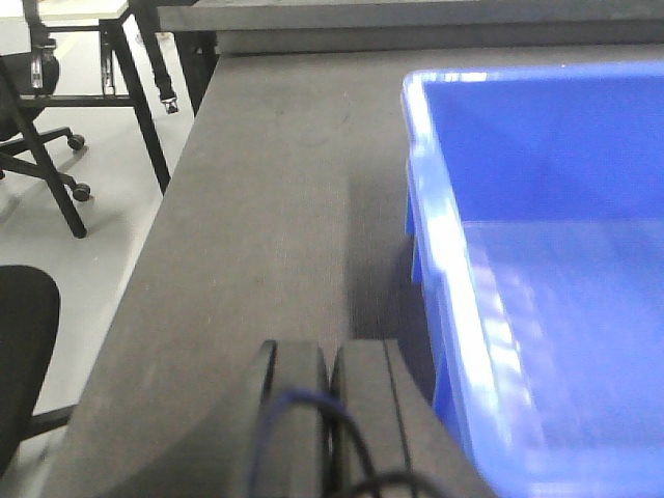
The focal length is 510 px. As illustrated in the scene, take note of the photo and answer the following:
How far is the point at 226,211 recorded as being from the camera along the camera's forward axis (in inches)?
23.31

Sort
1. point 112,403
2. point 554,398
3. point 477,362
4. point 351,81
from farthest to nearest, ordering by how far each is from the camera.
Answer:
point 351,81, point 112,403, point 554,398, point 477,362

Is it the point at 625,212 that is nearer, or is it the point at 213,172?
the point at 625,212

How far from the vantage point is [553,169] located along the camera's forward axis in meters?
0.49

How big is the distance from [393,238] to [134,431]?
29.7 centimetres

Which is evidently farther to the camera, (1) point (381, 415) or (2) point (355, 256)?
(2) point (355, 256)

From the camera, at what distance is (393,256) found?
0.52 metres

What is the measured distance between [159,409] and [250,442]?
0.38m

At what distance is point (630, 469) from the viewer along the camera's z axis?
0.19m

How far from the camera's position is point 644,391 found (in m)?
0.39

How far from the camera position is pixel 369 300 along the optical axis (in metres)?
0.48

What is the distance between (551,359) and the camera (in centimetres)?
41.4

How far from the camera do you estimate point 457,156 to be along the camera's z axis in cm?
47.8

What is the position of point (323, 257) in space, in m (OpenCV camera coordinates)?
(0.002, 0.033, 0.522)

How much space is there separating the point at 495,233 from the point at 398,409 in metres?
0.47

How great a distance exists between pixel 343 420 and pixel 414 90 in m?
0.37

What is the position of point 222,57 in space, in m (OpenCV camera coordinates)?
(-0.170, -0.291, 0.888)

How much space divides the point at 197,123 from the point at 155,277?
0.942 feet

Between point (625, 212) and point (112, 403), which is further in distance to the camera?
point (625, 212)

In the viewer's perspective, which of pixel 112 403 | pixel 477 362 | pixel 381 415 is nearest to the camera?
pixel 381 415

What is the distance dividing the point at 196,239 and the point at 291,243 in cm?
10.6

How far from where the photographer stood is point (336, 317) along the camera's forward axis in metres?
0.47

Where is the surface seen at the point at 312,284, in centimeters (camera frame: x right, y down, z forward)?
(-0.8, 5.7, 49.7)
